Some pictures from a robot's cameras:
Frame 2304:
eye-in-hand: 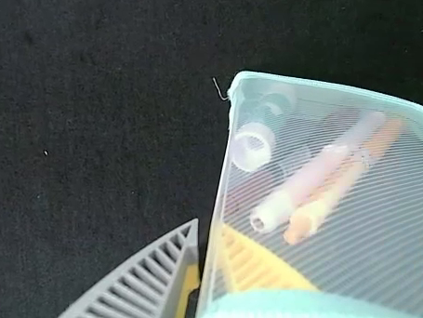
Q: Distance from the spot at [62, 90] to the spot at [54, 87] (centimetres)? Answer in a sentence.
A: distance from the spot at [54, 87] to the spot at [62, 90] is roughly 0.5 centimetres
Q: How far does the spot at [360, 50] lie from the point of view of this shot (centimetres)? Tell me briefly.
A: The spot at [360, 50] is at a depth of 23.3 centimetres.
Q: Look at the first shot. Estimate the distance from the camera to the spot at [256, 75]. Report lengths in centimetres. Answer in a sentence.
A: From the lens, the spot at [256, 75] is about 23.1 centimetres away.
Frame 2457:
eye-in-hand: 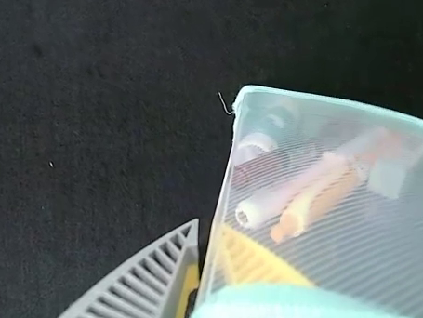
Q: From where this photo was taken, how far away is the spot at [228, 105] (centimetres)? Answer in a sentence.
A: From the viewpoint of this photo, the spot at [228, 105] is 24.1 centimetres away.
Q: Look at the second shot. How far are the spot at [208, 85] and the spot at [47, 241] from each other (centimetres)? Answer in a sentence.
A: The spot at [208, 85] and the spot at [47, 241] are 13.4 centimetres apart.
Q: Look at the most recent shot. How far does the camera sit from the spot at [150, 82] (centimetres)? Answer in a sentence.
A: The distance between the lens and the spot at [150, 82] is 24.1 centimetres.
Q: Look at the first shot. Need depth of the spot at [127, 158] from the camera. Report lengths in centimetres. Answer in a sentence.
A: The distance from the camera to the spot at [127, 158] is 24.9 centimetres.
